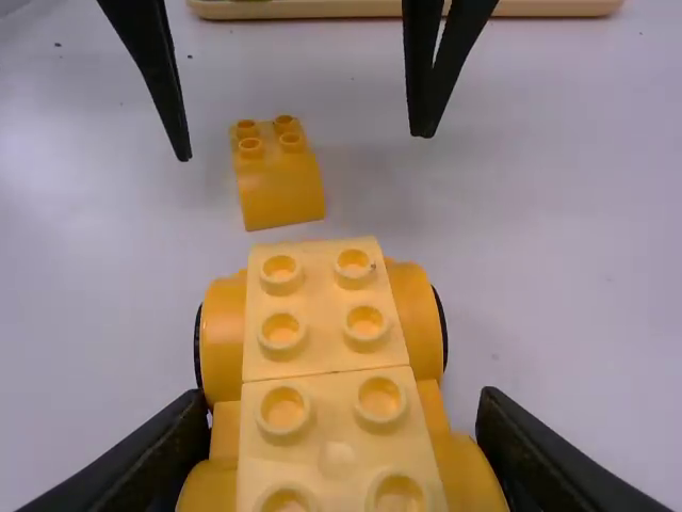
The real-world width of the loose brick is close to 1.2 inches.
